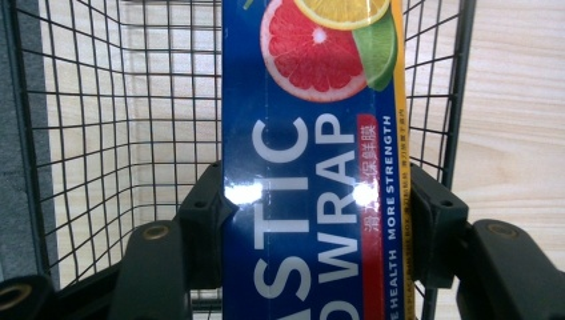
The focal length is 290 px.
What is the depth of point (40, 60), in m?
0.795
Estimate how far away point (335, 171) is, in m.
0.072
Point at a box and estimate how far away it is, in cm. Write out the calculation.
Position in the image: (315, 126)
Edges: (223, 160), (408, 160)
Size in pixels = 408 - 223 = 185 px
Real size: about 4.7 cm
Distance = focal length * real size / size in pixels = 290 * 4.7 / 185 = 7.4 cm
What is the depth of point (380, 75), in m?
0.073
